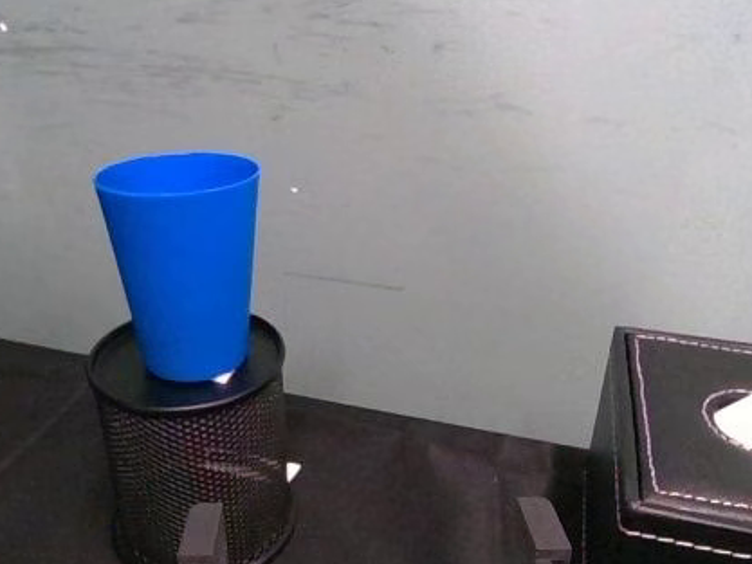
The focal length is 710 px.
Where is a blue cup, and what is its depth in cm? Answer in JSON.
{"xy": [177, 211], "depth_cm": 24.8}
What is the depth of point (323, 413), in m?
0.429
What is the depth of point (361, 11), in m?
0.592
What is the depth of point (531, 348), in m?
0.670
